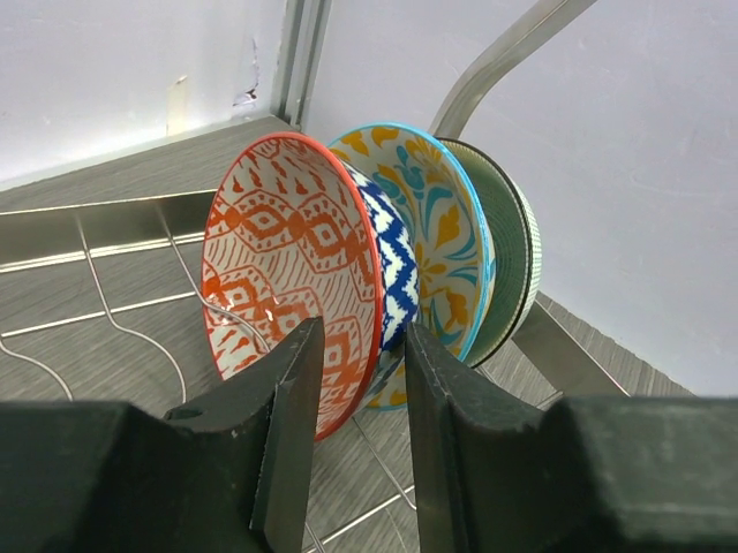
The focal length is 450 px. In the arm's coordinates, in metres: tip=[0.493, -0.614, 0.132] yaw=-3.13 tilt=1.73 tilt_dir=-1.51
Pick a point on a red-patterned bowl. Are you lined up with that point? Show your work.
Red-patterned bowl: at (291, 256)
Going straight down, the gripper lands at: (362, 330)
Offset right in the image ≈ -0.027 m
Offset up in the image ≈ 0.067 m
Image right, in the arm's axes = (cos(yaw), sin(yaw)) = (cos(-3.13), sin(-3.13)) = (-1.000, -0.012)
Image up, in the arm's axes = (-sin(yaw), cos(yaw)) = (0.012, -1.000)
Move = offset right · image right + offset up · image up = -0.027 · (-1.000, -0.012) + 0.067 · (0.012, -1.000) = (0.028, -0.067) m
Target = tip + move = (0.493, -0.614) + (0.028, -0.067) = (0.521, -0.681) m
Length of the move = √(0.028² + (-0.067)²) = 0.073 m
Lined up (within 0.02 m)? 0.073 ≥ 0.02, so no
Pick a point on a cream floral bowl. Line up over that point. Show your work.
Cream floral bowl: at (429, 187)
Going straight down, the gripper lands at: (362, 330)
Offset right in the image ≈ 0.026 m
Offset up in the image ≈ 0.079 m
Image right, in the arm's axes = (cos(yaw), sin(yaw)) = (cos(-3.13), sin(-3.13)) = (-1.000, -0.012)
Image up, in the arm's axes = (-sin(yaw), cos(yaw)) = (0.012, -1.000)
Move = offset right · image right + offset up · image up = 0.026 · (-1.000, -0.012) + 0.079 · (0.012, -1.000) = (-0.025, -0.079) m
Target = tip + move = (0.493, -0.614) + (-0.025, -0.079) = (0.468, -0.693) m
Length of the move = √((-0.025)² + (-0.079)²) = 0.083 m
Lined up already (within 0.02 m)? 0.083 ≥ 0.02, so no
